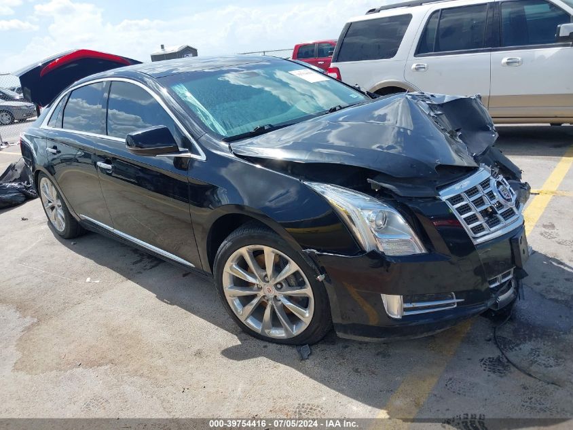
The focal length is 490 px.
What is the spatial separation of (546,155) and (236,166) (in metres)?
5.01

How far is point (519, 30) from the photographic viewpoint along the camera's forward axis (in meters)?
6.54

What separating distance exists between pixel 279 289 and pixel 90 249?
9.36ft

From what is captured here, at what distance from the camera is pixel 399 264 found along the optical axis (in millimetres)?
2377

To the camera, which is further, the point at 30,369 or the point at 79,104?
the point at 79,104

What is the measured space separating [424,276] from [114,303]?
247 cm

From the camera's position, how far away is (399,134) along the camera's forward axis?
2757mm

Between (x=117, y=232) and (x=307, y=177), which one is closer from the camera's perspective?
(x=307, y=177)

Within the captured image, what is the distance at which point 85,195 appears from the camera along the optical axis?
14.3 feet

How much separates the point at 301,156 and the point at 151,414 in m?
1.57

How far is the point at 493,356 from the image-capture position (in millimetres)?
2663

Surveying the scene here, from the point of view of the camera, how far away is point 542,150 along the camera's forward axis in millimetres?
6564

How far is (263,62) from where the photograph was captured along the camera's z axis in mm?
4121

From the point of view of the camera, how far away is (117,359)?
10.2 ft

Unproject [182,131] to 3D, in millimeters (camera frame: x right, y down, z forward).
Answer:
(-679, -544, 3221)

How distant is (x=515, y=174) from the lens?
11.1 ft

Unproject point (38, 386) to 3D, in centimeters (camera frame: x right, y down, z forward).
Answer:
(-147, 101, 292)

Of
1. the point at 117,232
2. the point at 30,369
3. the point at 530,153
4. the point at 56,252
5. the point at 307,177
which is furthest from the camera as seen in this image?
the point at 530,153

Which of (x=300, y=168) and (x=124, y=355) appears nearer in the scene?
(x=300, y=168)

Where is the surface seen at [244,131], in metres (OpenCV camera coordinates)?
(-0.28, -0.55, 3.24)

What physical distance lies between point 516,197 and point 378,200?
103cm

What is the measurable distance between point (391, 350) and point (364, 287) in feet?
2.01

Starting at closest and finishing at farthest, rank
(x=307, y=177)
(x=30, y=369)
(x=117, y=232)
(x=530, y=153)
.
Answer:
(x=307, y=177)
(x=30, y=369)
(x=117, y=232)
(x=530, y=153)
